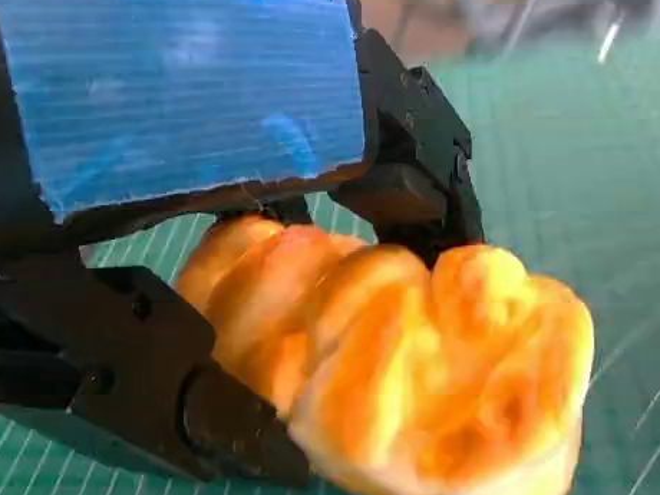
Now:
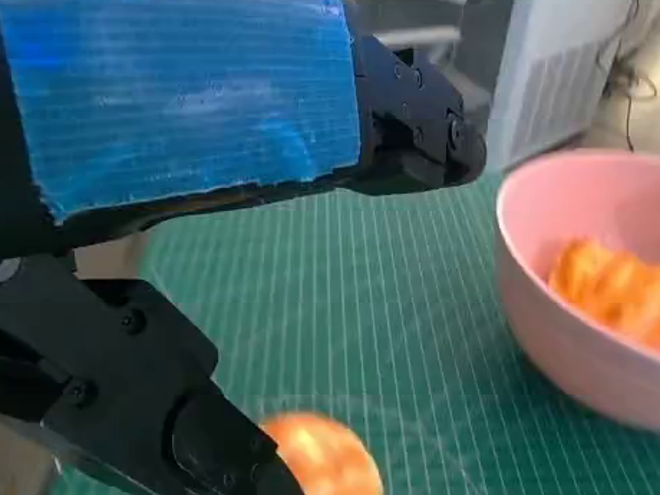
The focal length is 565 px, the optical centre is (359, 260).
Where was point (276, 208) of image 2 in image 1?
hidden
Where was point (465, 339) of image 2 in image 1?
out of view
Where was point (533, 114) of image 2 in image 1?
out of view
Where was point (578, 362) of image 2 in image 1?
out of view
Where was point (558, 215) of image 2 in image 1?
out of view
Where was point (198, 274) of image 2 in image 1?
[167, 267]
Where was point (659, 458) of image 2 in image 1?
out of view
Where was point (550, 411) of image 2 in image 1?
out of view
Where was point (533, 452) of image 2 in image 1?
out of view
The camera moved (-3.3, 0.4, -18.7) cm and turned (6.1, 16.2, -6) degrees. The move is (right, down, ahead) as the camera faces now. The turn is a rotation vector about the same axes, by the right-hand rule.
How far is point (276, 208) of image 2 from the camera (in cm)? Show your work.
Match in image 1: hidden, so can't triangulate
Depth by eye ≈ 45.7 cm
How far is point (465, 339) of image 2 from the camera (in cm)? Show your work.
Match in image 1: out of view, so can't triangulate
Depth by eye ≈ 35.8 cm
